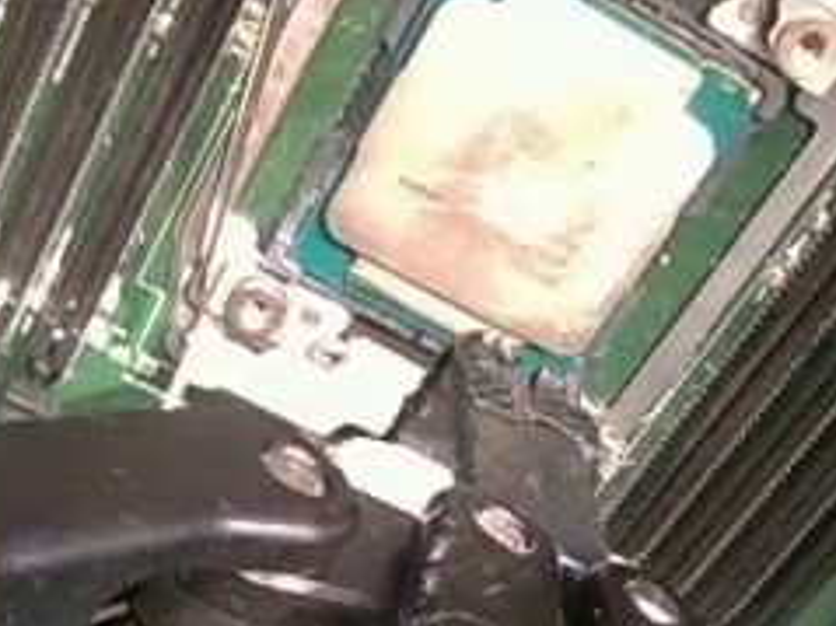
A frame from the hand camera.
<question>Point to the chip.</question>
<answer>(543, 159)</answer>
